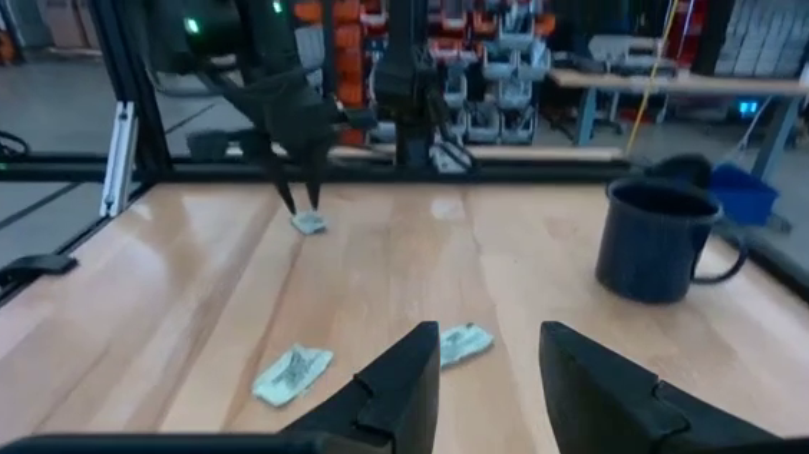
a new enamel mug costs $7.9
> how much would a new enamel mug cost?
a new enamel mug would cost $7.9.
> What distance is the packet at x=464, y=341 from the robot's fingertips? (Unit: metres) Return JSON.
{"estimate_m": 0.262}
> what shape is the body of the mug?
roughly a cylinder
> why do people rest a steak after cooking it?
resting helps the meat hold on to its juices when you cut it.
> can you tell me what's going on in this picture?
a gripper is over a light wooden table with a dark mug and a few small pale packets on it, while another robot arm reaches down at the far side and shelves of bins sit blurred in the background.
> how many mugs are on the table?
there's one mug on the table.
